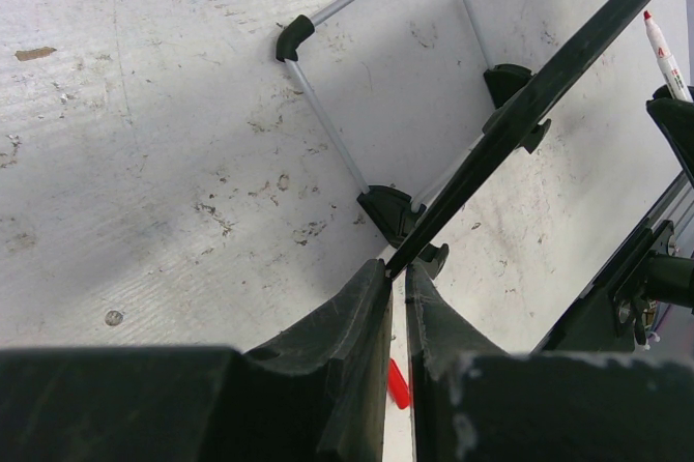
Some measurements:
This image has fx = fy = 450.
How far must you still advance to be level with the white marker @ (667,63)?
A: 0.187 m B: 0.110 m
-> A
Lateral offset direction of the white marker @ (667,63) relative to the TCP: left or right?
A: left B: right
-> B
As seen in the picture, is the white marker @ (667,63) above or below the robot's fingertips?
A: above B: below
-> A
